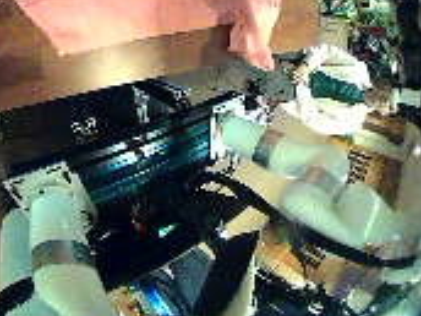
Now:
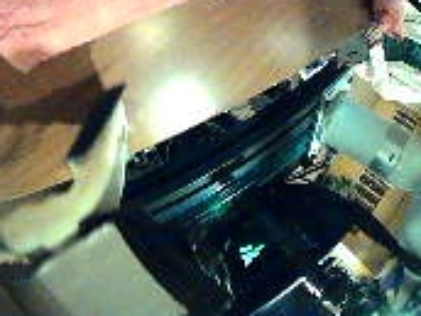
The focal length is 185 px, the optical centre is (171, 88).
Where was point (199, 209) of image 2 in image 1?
[120, 173]
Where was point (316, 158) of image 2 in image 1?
[220, 161]
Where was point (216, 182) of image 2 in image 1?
[131, 151]
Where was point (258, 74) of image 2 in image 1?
[132, 73]
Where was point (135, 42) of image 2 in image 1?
[90, 55]
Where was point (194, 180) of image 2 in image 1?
[113, 144]
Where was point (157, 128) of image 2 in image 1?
[93, 84]
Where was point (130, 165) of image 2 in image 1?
[79, 133]
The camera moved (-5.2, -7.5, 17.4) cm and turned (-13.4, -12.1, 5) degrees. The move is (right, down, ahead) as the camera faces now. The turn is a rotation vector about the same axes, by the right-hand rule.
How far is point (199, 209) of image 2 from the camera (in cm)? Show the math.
Match in image 1: (120, 173)
Lens distortion: too large to triangulate
Depth ≈ 22.9 cm
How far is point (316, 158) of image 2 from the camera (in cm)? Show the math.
Match in image 1: (220, 161)
Lens distortion: too large to triangulate
Depth ≈ 32.2 cm
